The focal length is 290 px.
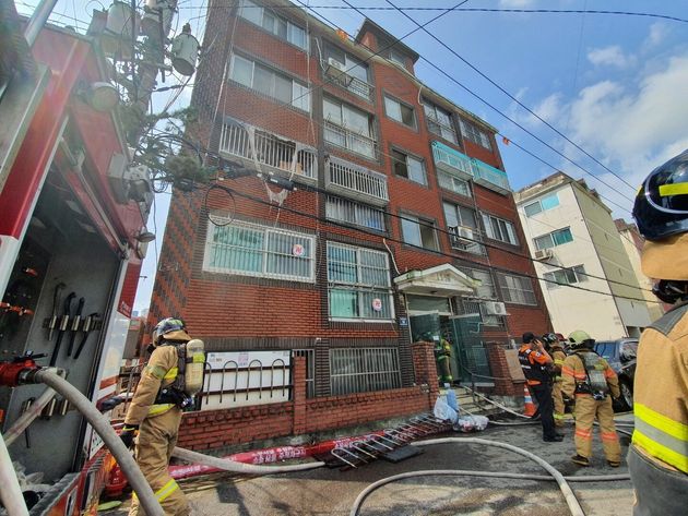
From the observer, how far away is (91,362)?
2850mm

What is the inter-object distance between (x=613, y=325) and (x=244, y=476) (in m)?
23.4

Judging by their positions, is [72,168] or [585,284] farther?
[585,284]

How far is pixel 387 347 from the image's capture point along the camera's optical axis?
845cm

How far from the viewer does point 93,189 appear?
7.41 feet

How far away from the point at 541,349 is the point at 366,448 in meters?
4.27

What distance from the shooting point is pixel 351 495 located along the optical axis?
3570 mm

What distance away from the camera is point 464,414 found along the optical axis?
23.0 feet

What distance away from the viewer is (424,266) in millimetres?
10531

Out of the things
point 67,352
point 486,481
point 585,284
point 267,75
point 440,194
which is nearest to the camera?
point 67,352

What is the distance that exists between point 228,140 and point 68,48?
6732 mm

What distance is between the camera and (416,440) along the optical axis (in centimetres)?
575

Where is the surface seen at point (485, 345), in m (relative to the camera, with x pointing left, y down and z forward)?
(-4.49, 2.77, 9.31)

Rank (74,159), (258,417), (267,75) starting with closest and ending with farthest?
(74,159), (258,417), (267,75)

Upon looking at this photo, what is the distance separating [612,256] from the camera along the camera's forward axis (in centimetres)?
2223

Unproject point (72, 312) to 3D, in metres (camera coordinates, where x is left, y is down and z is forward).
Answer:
(2.60, 0.52, 2.81)

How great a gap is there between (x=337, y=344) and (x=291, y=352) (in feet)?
4.53

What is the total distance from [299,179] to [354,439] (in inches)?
271

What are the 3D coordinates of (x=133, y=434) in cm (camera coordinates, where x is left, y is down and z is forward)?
(220, 185, 307)

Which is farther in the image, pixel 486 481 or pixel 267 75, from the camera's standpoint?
pixel 267 75

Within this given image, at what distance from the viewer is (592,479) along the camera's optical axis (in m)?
3.49

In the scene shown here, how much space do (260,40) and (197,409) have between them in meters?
11.1

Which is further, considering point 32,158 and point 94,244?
point 94,244
